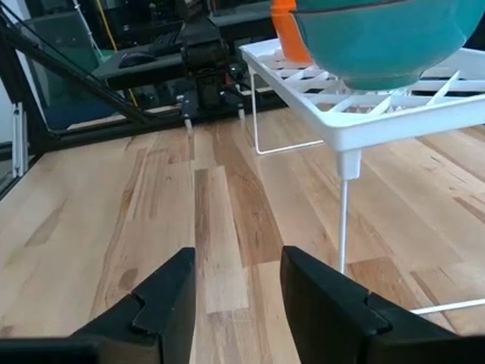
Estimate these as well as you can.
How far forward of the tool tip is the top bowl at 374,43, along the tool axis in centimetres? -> 12.2
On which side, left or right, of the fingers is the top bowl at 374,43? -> right
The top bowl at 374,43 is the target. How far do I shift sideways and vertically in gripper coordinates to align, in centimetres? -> right: 8.3 and up: 6.8
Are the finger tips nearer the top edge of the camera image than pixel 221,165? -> no
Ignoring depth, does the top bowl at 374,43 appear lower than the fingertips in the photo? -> no
